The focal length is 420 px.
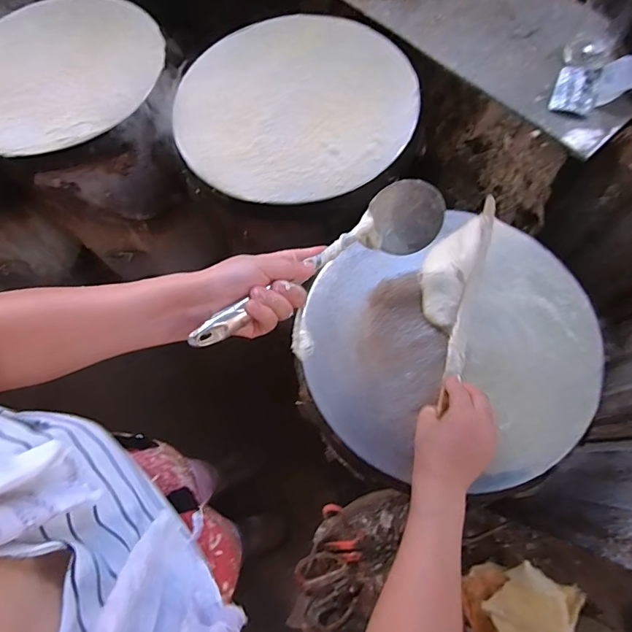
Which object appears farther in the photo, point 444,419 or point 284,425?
point 284,425

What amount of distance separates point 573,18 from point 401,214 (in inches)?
18.20

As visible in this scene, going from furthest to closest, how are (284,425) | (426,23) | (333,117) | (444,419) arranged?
(284,425) > (426,23) > (333,117) > (444,419)

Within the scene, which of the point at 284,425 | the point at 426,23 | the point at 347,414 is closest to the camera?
the point at 347,414

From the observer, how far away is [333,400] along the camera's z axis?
1.734 ft

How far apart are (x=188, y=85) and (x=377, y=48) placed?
0.308 metres

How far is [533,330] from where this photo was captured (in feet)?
1.747

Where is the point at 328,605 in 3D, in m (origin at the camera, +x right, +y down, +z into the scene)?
(0.022, 0.518, 0.754)

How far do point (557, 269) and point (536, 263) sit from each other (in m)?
0.029

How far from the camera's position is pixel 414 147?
0.627m

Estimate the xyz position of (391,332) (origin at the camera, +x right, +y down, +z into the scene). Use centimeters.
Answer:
(9.8, 2.1, 54.5)

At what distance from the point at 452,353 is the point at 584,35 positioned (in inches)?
21.35

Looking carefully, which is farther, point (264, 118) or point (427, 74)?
point (427, 74)

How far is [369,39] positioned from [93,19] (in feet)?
1.655

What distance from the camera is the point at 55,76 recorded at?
0.706 meters

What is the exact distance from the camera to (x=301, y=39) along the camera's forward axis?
2.289ft

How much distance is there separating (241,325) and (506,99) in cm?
55.0

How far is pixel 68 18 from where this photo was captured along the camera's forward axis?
772 millimetres

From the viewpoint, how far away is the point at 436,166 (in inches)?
34.07

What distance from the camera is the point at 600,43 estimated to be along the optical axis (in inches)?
24.61

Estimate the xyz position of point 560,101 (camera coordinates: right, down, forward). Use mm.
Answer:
(359, -316, 620)

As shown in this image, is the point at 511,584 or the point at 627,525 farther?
the point at 511,584

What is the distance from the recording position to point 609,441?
76.9 cm
